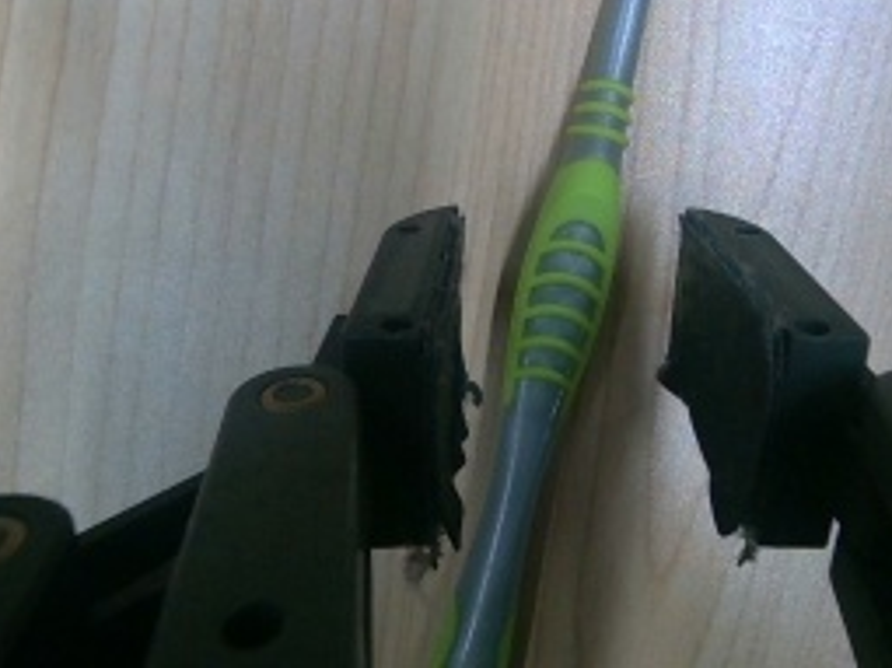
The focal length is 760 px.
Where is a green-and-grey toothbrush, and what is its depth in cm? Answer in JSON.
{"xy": [568, 260], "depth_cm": 10.6}
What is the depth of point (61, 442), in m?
0.12
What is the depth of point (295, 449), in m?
0.06
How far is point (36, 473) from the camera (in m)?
0.12
